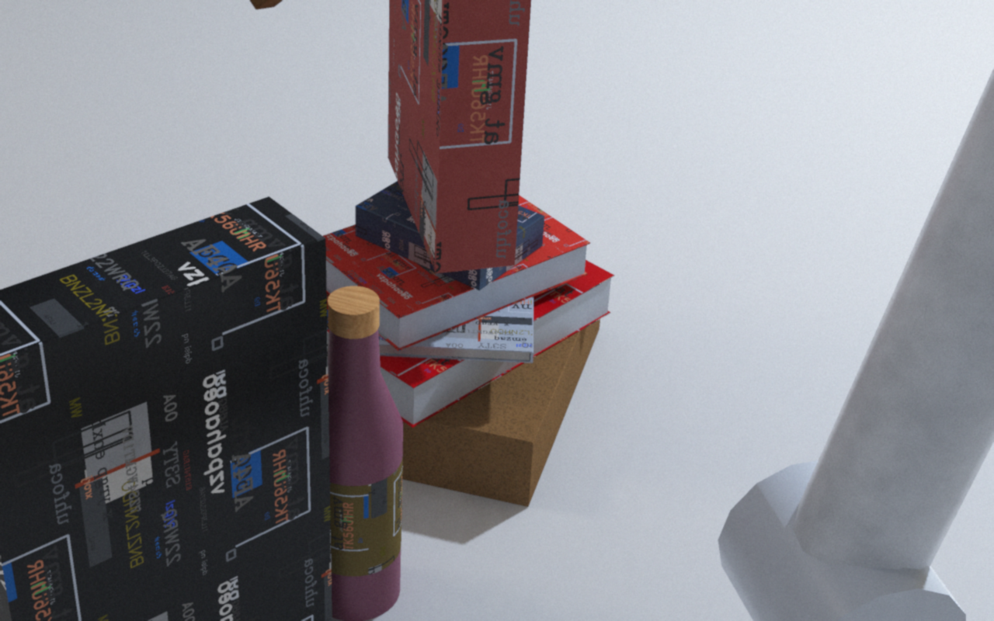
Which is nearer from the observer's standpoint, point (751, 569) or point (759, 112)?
point (751, 569)

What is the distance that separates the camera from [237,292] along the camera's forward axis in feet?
2.705

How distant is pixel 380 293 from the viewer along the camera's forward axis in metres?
1.105

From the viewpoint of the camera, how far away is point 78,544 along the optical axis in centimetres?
83.4

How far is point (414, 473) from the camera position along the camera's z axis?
113.7cm

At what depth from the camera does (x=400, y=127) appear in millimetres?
1146

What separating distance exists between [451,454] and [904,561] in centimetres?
37.9

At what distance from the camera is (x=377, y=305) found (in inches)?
36.10

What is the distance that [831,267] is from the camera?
1.411m

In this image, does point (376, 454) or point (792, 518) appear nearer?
point (792, 518)

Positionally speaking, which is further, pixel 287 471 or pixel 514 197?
pixel 514 197

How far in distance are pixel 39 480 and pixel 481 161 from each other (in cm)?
37.4

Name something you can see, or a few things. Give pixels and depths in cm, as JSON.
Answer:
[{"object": "bottle", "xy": [362, 462], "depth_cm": 95.1}]

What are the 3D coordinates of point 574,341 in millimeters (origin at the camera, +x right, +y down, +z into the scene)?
(58, 23, 1195)

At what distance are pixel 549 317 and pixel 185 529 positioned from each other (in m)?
0.376

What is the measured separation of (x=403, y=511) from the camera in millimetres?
1116

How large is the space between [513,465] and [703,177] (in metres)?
0.527

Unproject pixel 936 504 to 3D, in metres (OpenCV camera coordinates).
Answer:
(0.226, 0.100, 0.813)
